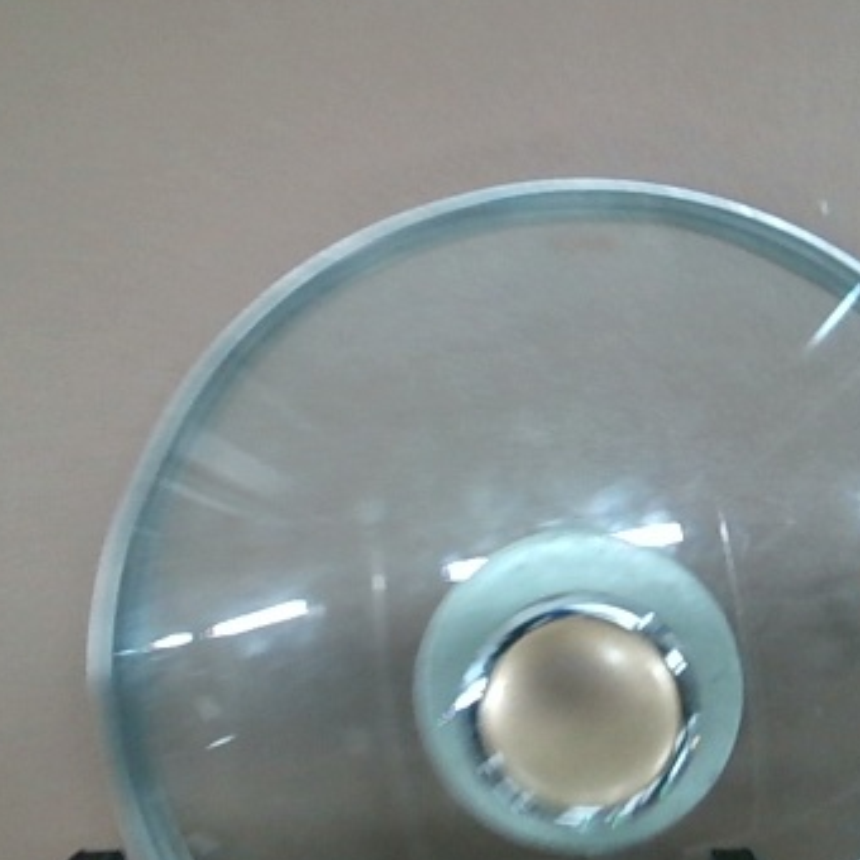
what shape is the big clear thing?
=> it's round, though part of it is cut off by the edge of the photo.
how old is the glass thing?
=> can't tell from the photo
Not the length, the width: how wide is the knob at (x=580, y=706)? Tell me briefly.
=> Probably around 7.4 cm.
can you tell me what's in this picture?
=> a clear round glass object, which looks like a lid with a shiny knob in the middle, sits on a plain greyish-brown surface.
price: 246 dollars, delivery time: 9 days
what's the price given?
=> 246 dollars
